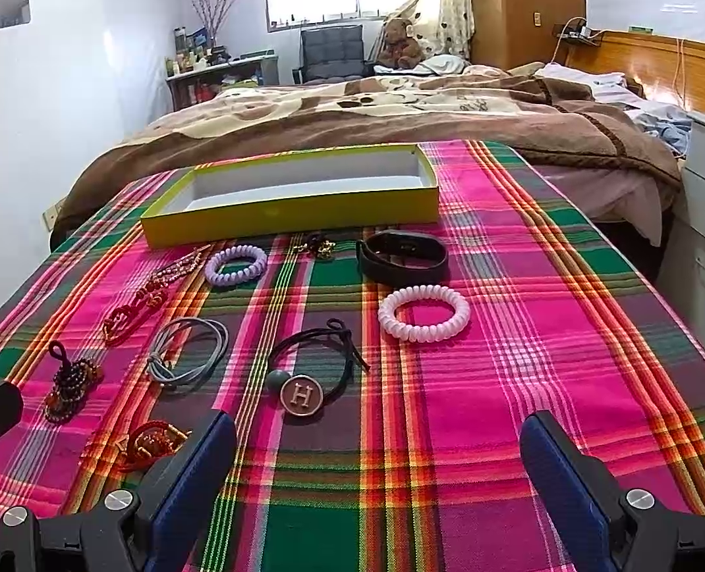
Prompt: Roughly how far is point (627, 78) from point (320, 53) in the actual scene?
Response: Approx. 208.0 cm

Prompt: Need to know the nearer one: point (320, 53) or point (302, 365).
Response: Point (302, 365)

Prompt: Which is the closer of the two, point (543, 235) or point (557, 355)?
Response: Point (557, 355)

